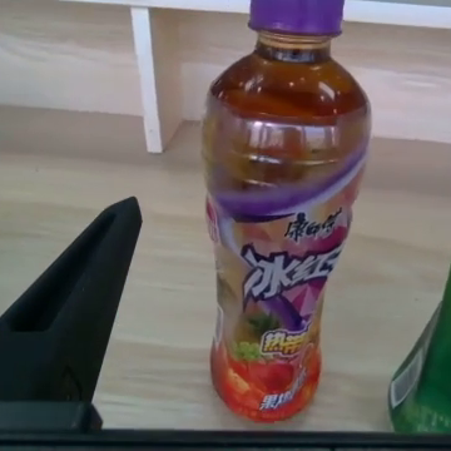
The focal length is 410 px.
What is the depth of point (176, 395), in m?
0.249
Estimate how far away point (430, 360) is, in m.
0.193
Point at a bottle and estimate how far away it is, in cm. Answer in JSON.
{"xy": [287, 124], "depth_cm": 12.7}
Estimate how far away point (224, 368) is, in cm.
21.8
